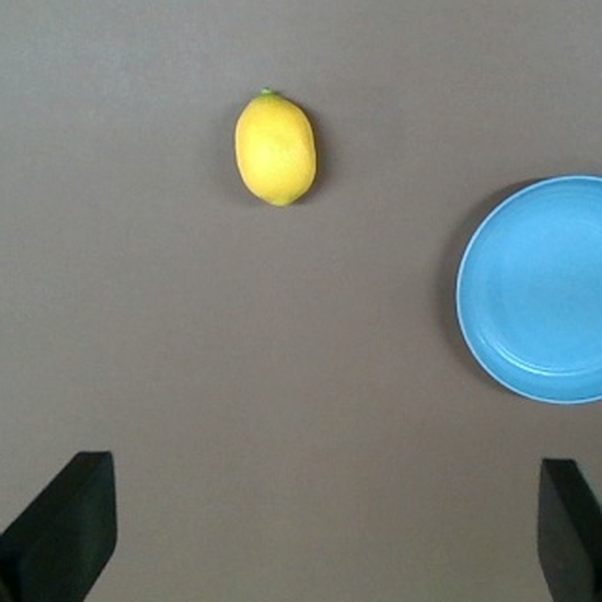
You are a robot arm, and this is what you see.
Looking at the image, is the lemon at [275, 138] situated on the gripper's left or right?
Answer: left
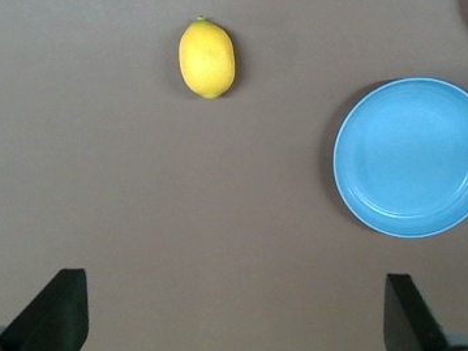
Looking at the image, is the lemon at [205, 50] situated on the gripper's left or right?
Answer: left
